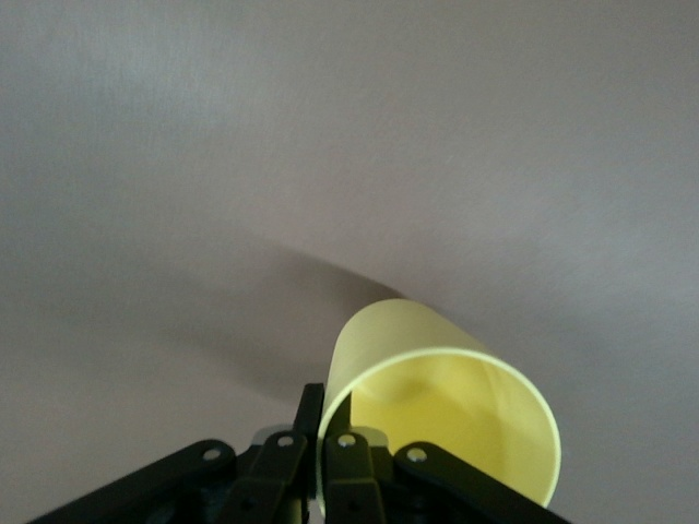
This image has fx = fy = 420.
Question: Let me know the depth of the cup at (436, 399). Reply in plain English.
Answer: Its depth is about 204mm.

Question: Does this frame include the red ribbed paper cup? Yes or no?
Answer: No

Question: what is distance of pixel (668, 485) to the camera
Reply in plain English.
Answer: It's about 233mm away.

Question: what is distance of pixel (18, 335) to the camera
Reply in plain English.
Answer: 209mm or so.

